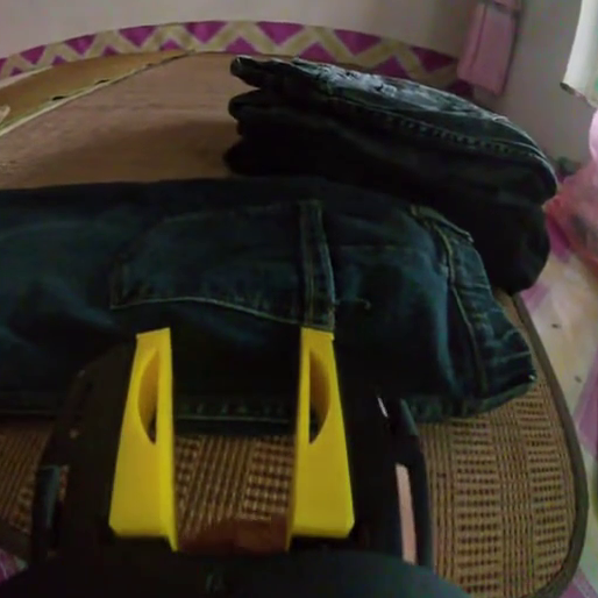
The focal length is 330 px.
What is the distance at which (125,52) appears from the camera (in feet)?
5.05

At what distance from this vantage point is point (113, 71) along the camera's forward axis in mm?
1086

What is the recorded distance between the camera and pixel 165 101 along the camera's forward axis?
0.71 m

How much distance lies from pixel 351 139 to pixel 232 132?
30.8cm

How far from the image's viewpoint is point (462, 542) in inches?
6.77

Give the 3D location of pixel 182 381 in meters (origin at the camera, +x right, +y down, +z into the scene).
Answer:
(-0.075, 0.052, 0.199)

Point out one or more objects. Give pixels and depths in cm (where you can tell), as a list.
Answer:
- woven mat (478, 486): 20.1 cm
- blue jeans (164, 276)

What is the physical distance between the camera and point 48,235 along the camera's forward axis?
300mm

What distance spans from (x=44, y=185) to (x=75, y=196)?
106 mm

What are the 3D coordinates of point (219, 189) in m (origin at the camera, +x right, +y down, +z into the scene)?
(-0.089, -0.129, 0.366)

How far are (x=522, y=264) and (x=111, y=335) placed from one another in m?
0.40

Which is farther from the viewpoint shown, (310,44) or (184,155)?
(310,44)

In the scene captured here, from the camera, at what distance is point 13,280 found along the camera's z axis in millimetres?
241

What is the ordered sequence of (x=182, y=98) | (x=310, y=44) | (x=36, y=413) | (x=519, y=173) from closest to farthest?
(x=36, y=413) < (x=519, y=173) < (x=182, y=98) < (x=310, y=44)

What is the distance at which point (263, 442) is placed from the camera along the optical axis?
0.644ft

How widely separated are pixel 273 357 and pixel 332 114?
296 mm

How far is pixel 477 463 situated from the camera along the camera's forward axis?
0.21 m
